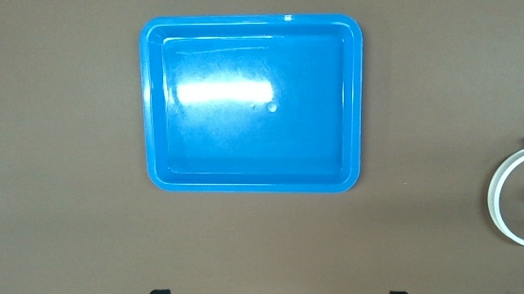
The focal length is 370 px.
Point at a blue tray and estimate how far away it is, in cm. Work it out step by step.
Location: (252, 97)
Edges: (143, 103), (360, 103)
Apparent size = 360 − 143 = 217 px
True size ≈ 33.1 cm
Distance = focal length × true size ÷ apparent size = 370 × 33.1 ÷ 217 = 56.4 cm
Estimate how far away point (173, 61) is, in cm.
57.5
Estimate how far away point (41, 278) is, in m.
0.644
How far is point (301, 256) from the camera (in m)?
0.620
